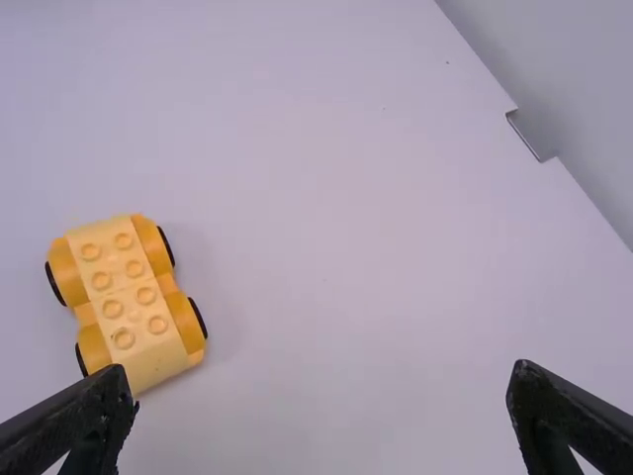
The horizontal offset in the image from the tool tip to the yellow wheeled build at (x=111, y=267) is 103 mm to the left.
The horizontal offset in the image from the tool tip to the pale yellow block at (x=106, y=247) is 107 mm to the left.
Only counting the approach direction, the pale yellow block at (x=106, y=247) is forward of the fingertip plane by 102 mm.
